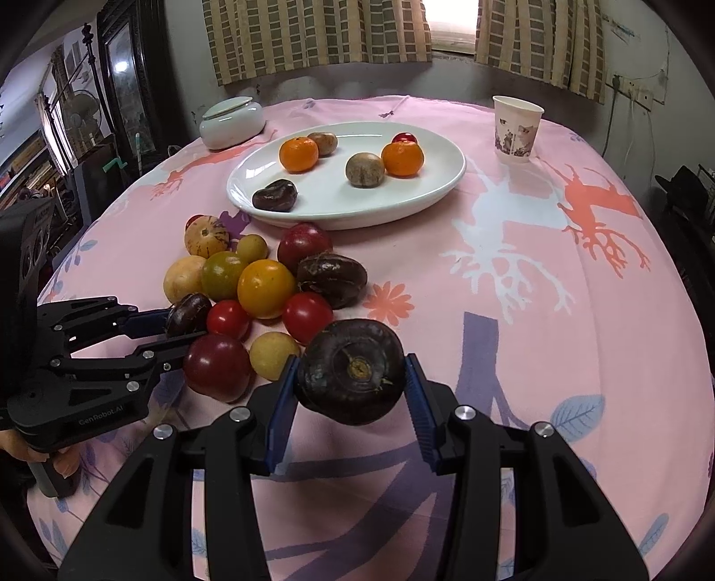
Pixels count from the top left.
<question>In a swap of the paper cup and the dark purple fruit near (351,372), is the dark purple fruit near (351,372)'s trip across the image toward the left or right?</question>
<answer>Right.</answer>
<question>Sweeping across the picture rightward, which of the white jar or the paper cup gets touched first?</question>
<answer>The white jar.</answer>
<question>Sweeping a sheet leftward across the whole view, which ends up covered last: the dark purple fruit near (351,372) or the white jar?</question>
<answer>The white jar.</answer>
